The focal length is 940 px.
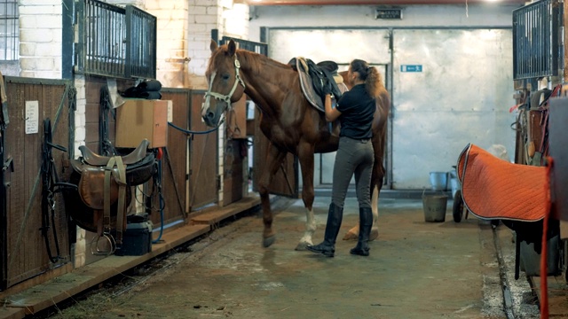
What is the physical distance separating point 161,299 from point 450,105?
791 cm

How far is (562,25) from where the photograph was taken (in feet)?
25.5

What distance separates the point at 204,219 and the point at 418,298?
370 cm

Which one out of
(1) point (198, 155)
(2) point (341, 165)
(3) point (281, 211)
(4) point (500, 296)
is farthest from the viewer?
(3) point (281, 211)

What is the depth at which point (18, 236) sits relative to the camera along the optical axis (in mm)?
6078

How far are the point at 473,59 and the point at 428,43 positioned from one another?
2.25ft

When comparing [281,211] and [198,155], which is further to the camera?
[281,211]

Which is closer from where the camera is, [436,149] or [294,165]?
[294,165]

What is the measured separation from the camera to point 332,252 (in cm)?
823

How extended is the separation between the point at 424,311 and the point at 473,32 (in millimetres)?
7952

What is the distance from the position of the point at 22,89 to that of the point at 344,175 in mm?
3002

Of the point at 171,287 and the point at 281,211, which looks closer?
the point at 171,287

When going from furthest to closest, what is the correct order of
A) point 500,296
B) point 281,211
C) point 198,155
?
point 281,211, point 198,155, point 500,296

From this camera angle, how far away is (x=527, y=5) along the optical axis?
8938 mm

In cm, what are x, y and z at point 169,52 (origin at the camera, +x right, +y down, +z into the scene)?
(-127, -119, 1039)

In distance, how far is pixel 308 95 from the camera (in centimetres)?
864

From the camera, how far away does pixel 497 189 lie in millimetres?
5125

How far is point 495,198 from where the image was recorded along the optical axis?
16.8 ft

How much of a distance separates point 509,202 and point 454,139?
28.3 ft

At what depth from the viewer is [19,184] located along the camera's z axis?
20.1ft

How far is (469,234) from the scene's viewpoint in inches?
388

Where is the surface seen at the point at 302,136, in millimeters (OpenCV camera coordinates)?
(168, -217, 8648)

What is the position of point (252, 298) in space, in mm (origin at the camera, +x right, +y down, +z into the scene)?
(-222, 979, 6602)
